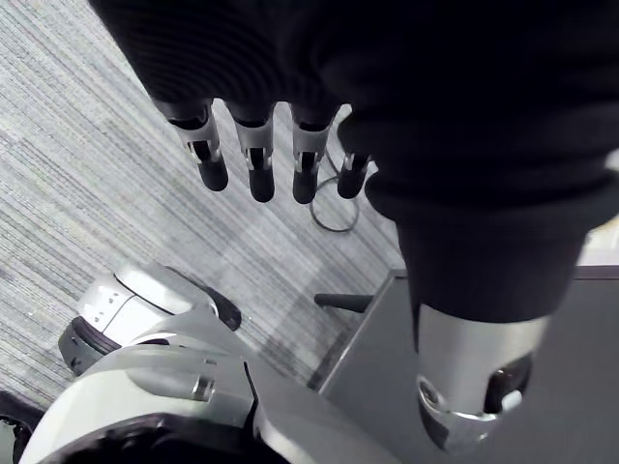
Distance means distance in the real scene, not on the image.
How much distance lies between pixel (286, 125) and pixel (198, 125), point to point? 561 mm.
is the camera less than 700 mm away from pixel (58, 122)
Answer yes or no. Yes.
Would you say pixel (286, 125) or pixel (77, 359) is farther from the camera? Pixel (286, 125).
Where along the depth axis is pixel (198, 125), counting from the camera? 121 mm.
Could you estimate how far pixel (215, 153) is from the camera? 150 mm.
Pixel (49, 133) is further than pixel (592, 196) by how much? 423 mm.
Next, the distance between pixel (215, 153) and pixel (77, 359). 251 mm.
What is the true 3D distance from pixel (49, 133) to pixel (58, 122)? 23 mm.
